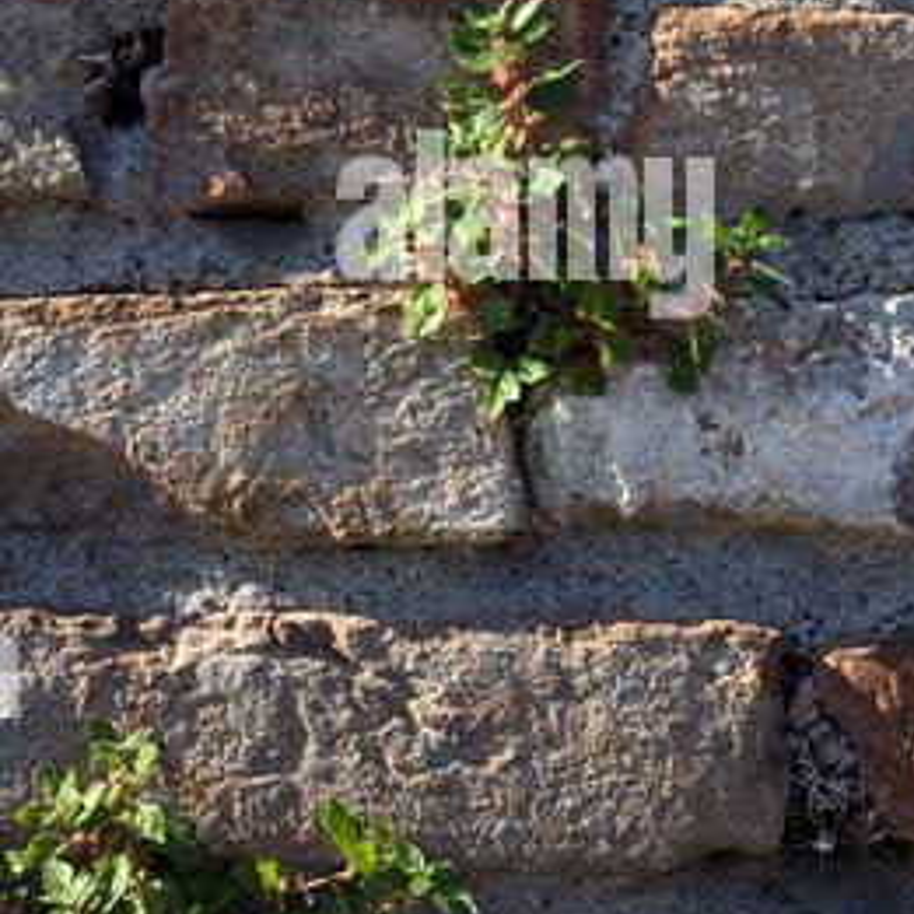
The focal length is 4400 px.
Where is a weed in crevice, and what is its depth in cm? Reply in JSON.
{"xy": [551, 302], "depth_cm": 124.5}
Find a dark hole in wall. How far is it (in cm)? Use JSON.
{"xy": [824, 772], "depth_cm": 123.9}
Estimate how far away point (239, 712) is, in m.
1.250
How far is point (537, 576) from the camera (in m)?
1.255
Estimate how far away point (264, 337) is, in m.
1.259
